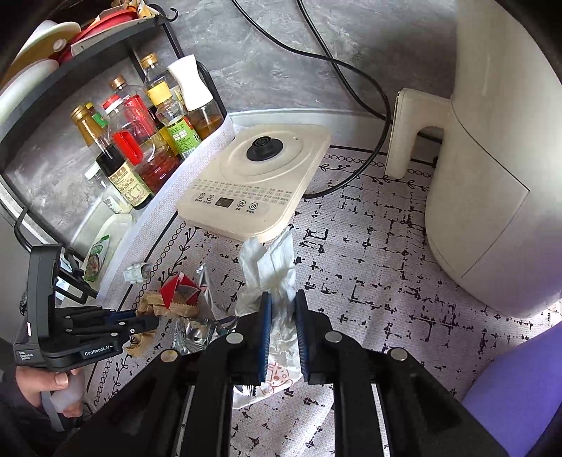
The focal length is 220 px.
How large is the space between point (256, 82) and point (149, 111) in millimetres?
234

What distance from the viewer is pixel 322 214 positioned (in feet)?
0.816

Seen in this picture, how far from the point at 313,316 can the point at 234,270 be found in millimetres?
157

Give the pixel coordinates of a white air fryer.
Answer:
(491, 158)

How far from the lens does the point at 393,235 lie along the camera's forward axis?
0.211m

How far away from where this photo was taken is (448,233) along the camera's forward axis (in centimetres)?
14.2

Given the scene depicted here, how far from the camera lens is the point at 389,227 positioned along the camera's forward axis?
21.7 centimetres

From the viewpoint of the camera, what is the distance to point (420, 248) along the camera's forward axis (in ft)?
0.638

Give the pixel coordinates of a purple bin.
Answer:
(520, 390)

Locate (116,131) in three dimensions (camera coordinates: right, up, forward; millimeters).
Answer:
(-253, 168, 228)

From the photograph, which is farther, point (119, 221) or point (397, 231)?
point (119, 221)

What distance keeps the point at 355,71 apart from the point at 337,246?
0.667 ft

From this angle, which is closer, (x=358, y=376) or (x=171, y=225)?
(x=358, y=376)

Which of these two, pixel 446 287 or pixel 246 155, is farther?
pixel 246 155

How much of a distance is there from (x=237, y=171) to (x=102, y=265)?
0.955 ft

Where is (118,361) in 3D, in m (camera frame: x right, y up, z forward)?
(-0.225, -0.166, 0.199)

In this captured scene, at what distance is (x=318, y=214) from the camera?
0.817 ft

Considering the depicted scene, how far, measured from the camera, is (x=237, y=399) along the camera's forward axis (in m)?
0.151

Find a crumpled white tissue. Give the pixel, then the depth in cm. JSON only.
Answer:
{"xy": [272, 267], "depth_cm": 13.1}

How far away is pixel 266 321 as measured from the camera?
9.3 cm
